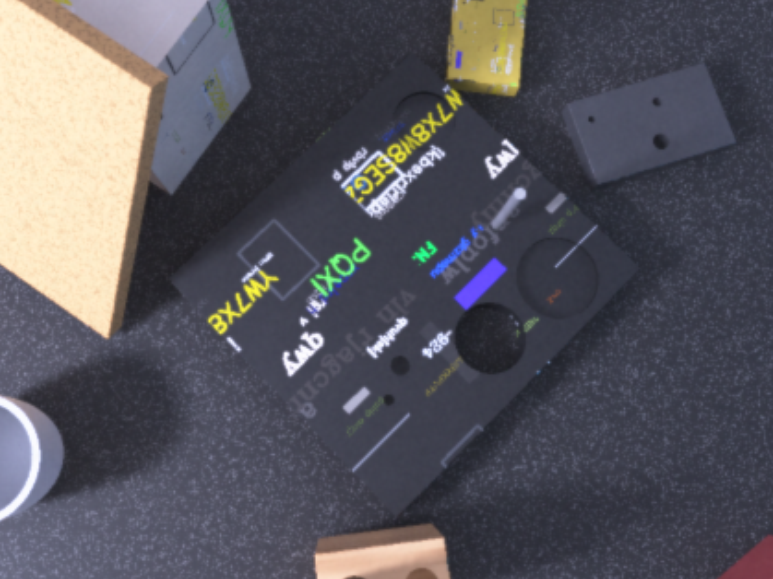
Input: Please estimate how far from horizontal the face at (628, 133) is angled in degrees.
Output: 0 deg
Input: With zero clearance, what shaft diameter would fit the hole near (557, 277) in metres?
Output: 0.05 meters
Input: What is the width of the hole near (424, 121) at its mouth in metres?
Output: 0.04 meters
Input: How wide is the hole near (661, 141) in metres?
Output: 0.01 meters
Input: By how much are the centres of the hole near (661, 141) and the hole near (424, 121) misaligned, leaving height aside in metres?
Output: 0.15 meters
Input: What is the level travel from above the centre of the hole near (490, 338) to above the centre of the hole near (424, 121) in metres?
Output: 0.14 meters
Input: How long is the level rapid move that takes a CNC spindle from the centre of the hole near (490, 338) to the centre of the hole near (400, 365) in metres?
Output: 0.06 meters
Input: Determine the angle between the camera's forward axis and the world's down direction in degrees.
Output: 10 deg
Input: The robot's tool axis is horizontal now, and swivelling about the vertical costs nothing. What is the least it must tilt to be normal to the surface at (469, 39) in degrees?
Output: 90 deg
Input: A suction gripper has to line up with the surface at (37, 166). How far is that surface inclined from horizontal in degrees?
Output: 57 deg
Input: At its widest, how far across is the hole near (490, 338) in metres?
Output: 0.04 meters
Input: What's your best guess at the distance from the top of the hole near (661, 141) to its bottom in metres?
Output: 0.01 meters
